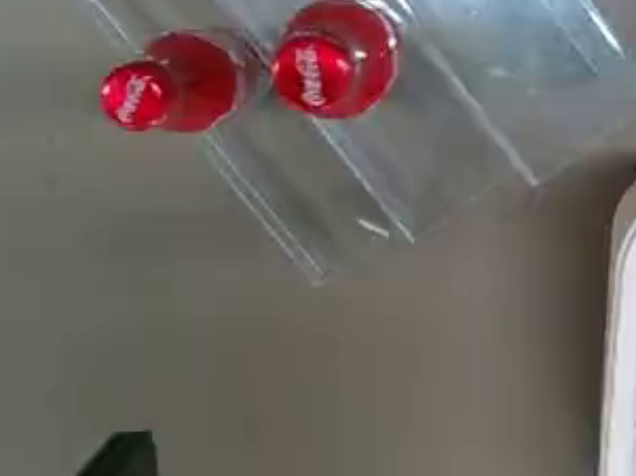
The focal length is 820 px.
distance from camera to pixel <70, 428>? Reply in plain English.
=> Pixel <70, 428> sits about 63.6 cm away.
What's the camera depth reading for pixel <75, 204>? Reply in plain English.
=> Roughly 58.9 cm.
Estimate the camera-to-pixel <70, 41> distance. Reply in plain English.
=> 55.9 cm or so.
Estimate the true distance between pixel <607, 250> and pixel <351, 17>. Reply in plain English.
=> Roughly 30.6 cm in a straight line.
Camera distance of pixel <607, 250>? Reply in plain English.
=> 54.4 cm.
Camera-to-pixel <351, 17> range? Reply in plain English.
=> Estimated at 32.1 cm.
